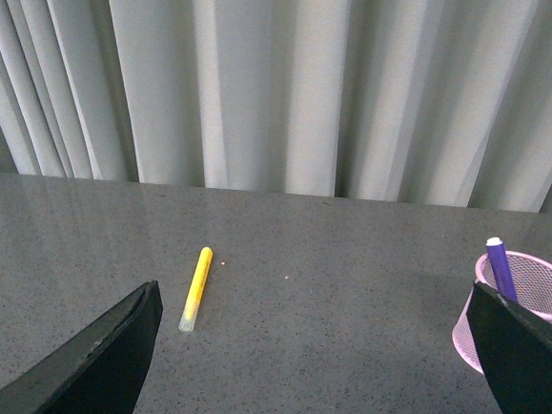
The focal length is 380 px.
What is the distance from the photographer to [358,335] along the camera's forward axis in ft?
1.34

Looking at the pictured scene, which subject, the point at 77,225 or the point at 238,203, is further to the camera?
the point at 238,203

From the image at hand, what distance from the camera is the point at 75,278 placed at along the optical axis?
1.536 ft

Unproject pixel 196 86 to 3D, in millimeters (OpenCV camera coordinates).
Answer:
(-127, -194, 616)

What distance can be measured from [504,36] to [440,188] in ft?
0.83

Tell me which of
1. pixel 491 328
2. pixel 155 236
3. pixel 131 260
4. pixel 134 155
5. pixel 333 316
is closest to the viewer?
pixel 491 328

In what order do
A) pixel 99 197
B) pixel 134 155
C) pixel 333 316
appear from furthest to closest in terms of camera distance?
pixel 134 155 > pixel 99 197 > pixel 333 316

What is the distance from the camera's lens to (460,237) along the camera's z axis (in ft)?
1.93

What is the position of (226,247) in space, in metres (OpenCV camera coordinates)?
(-0.069, 0.057, 0.533)

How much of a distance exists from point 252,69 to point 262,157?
0.495 feet

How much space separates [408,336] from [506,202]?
0.40m

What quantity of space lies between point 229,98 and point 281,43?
0.11m

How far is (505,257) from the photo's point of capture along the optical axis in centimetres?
36.2

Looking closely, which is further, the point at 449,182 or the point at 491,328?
the point at 449,182

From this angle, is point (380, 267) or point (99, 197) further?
point (99, 197)

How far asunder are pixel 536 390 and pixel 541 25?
649 mm

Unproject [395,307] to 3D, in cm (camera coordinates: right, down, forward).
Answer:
(14.1, 11.9, 44.6)

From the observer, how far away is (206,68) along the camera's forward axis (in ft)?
1.90

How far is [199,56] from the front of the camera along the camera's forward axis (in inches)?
22.72

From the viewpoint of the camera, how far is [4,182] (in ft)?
2.23

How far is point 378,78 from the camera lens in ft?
1.91

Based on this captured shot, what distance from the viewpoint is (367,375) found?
364mm

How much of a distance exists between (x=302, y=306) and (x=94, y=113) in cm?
46.3
